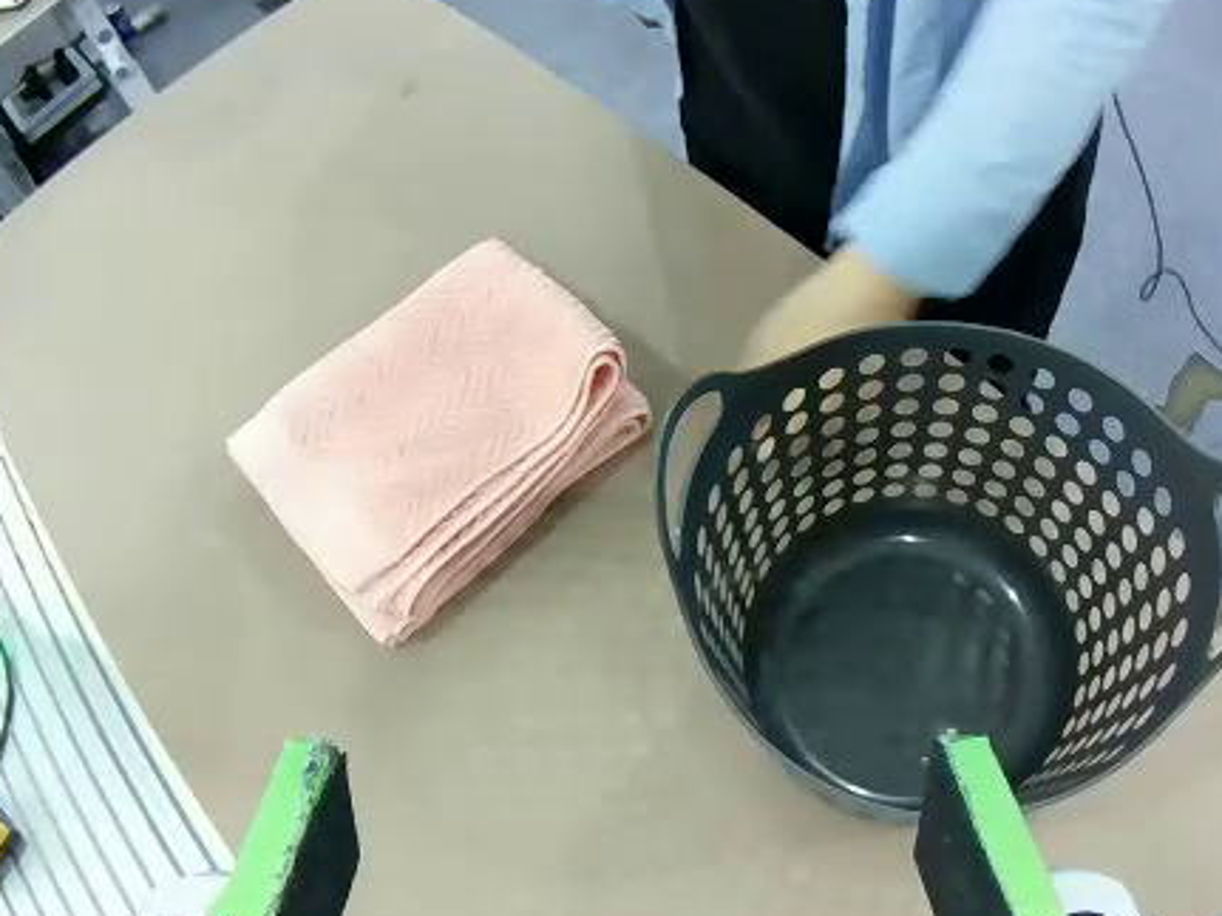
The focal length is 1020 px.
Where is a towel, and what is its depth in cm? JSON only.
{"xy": [435, 432], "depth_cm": 67.0}
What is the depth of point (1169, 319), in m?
1.672
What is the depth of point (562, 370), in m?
0.661
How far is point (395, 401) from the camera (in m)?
0.692
